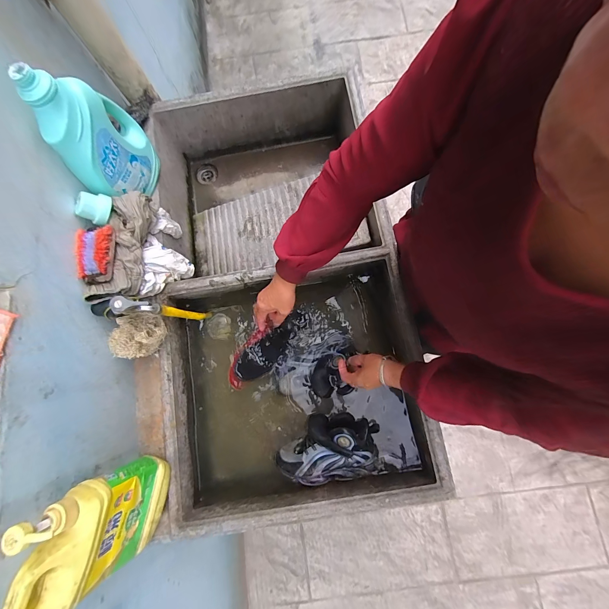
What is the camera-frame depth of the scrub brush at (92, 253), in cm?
51.6
